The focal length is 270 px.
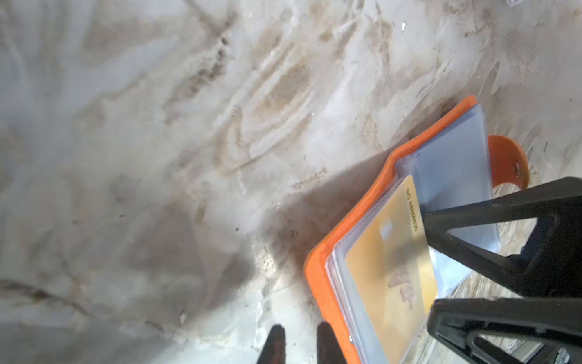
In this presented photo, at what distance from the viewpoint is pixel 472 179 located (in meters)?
0.171

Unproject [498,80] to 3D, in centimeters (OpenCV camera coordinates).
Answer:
(14.5, -6.6, 18.7)

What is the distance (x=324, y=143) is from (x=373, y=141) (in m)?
0.030

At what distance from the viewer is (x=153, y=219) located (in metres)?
0.092

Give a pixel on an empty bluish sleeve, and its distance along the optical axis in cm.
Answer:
[452, 164], 16.0 cm

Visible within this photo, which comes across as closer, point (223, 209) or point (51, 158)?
point (51, 158)

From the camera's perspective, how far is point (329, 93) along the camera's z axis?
0.119 m

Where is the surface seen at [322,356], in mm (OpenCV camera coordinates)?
(9, 46, 77)

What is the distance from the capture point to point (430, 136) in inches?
5.87

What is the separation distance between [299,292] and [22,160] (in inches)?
4.15

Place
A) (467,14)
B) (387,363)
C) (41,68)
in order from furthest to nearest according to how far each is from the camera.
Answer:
(467,14)
(387,363)
(41,68)

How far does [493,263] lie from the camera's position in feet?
0.492

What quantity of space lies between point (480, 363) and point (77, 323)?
0.141m

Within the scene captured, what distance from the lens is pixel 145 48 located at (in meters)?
0.085

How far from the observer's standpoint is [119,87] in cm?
8.3

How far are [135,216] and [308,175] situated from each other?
0.066m

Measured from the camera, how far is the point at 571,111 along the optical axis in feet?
0.867
